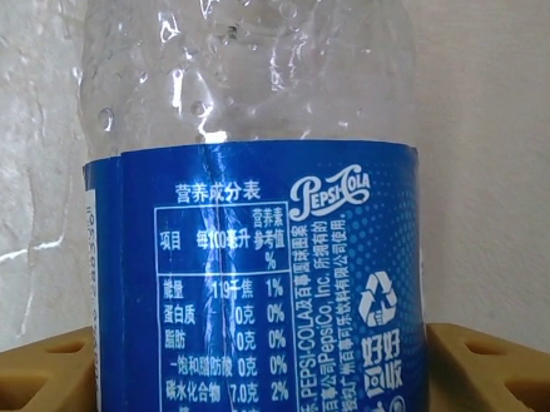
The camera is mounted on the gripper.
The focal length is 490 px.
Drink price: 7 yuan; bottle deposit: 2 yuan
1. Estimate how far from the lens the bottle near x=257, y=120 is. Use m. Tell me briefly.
About 0.065 metres from the camera.
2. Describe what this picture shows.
A clear plastic bottle with a blue Pepsi-Cola label printed in white Chinese text stands in front of a pale surface, with tan gripper jaws at the lower edges.
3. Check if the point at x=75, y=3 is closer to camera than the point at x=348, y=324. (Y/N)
N.
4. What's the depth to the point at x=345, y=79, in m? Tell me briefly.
0.070 metres from the camera.
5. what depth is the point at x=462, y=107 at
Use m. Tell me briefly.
Around 0.145 metres.
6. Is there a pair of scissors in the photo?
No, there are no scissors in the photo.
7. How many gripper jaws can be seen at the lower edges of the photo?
Two gripper jaws can be seen.
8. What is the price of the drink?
The drink costs 7 yuan.
